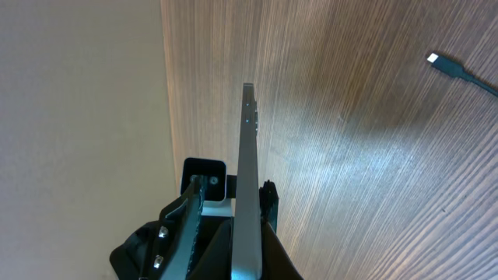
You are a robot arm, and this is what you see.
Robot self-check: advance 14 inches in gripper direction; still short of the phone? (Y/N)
N.

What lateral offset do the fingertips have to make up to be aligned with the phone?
1.9 inches left.

